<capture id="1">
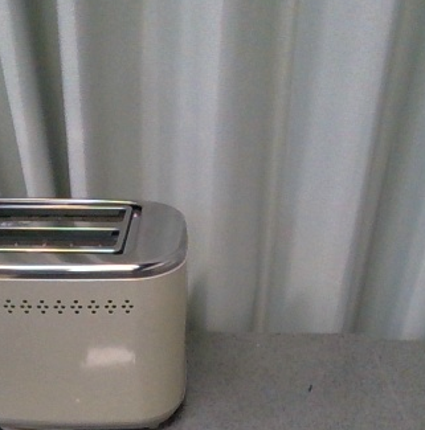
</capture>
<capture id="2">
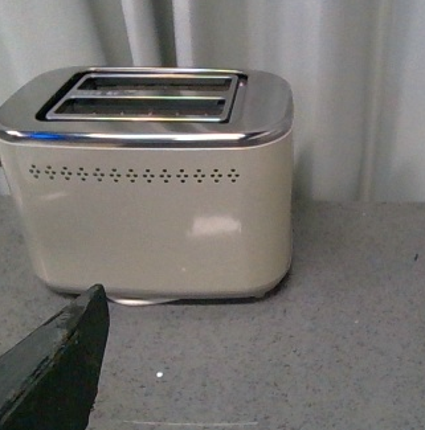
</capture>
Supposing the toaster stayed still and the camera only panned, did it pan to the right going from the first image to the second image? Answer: no
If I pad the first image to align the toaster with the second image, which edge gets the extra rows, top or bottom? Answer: bottom
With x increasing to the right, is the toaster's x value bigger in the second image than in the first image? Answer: yes
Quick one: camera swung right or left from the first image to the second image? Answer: left
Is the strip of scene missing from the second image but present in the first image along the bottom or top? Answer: top
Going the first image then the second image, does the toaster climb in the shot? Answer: yes
